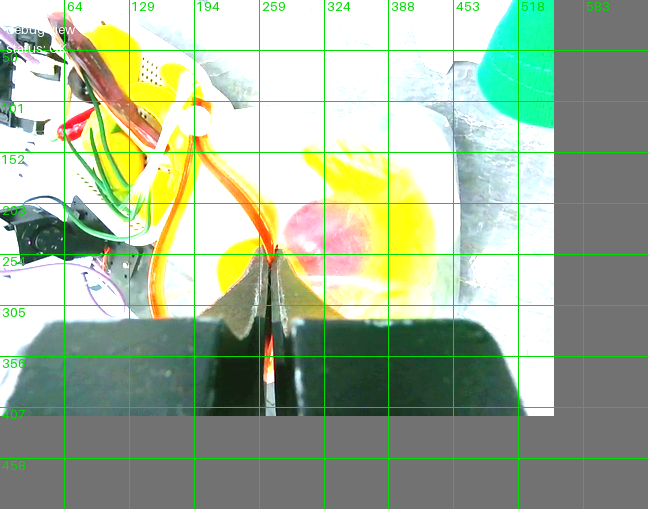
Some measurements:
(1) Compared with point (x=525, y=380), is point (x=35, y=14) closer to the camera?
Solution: No.
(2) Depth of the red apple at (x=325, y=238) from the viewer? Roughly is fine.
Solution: Maybe 256 mm.
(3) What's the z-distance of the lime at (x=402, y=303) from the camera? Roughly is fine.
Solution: The depth is 269 mm.
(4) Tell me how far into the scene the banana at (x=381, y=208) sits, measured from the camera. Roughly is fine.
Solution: Its depth is about 242 mm.
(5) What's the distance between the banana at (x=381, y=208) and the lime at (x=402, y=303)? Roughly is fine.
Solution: Best guess: 85 mm.
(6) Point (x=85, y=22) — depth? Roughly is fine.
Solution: It's roughly 491 mm from the lens.
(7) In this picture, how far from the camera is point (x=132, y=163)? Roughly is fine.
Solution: Somewhere near 480 mm.
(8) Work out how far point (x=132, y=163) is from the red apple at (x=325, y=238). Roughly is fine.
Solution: It comes to 341 mm.
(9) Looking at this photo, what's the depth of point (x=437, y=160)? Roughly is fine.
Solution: I'd say 277 mm.
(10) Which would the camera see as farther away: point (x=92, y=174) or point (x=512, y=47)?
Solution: It's point (x=92, y=174).
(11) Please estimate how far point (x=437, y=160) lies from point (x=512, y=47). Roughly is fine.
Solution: Roughly 203 mm in a straight line.
